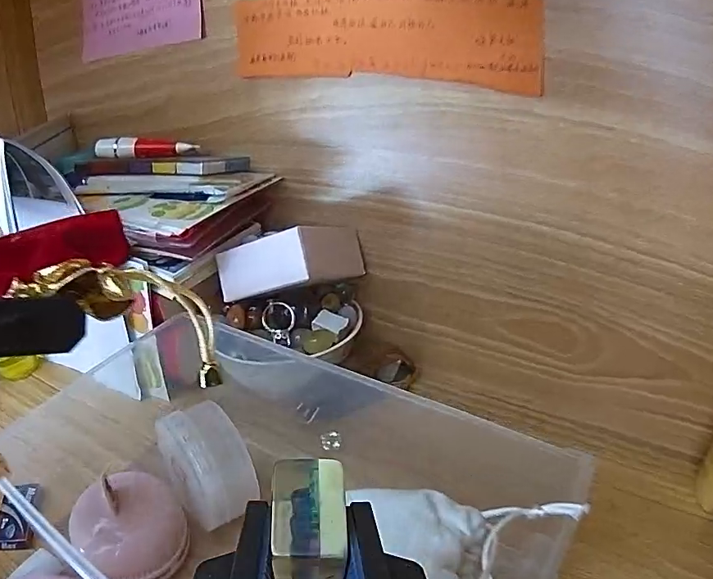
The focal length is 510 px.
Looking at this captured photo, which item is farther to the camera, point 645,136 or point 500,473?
point 645,136

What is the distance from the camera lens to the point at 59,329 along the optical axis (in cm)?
14.3

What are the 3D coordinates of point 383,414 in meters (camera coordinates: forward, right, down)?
(0.253, 0.014, 0.064)

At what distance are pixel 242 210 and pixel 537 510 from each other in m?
0.269

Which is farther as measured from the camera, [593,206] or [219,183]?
[219,183]

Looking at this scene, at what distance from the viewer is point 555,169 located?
0.924 ft

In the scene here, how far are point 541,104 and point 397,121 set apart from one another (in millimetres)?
93

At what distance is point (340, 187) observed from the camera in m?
0.353

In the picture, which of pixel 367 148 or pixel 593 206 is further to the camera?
pixel 367 148

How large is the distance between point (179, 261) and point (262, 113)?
0.126 meters

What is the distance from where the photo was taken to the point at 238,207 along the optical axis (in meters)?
0.339

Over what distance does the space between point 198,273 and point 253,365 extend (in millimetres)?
77

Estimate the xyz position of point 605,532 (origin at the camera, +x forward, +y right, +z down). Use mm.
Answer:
(247, 151, 133)

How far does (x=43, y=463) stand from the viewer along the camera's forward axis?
230 mm

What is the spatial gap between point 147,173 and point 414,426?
0.868 feet

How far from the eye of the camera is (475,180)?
0.308 meters

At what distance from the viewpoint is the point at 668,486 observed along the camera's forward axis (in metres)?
0.275

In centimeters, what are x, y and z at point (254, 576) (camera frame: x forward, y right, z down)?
(7.8, -1.8, 5.0)

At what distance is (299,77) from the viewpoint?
33.0 cm

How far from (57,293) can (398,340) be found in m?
0.266

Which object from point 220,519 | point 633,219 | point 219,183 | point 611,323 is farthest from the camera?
point 219,183

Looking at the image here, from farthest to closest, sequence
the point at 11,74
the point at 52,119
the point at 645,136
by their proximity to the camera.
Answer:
the point at 52,119 > the point at 11,74 > the point at 645,136

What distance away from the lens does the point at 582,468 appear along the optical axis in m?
0.193
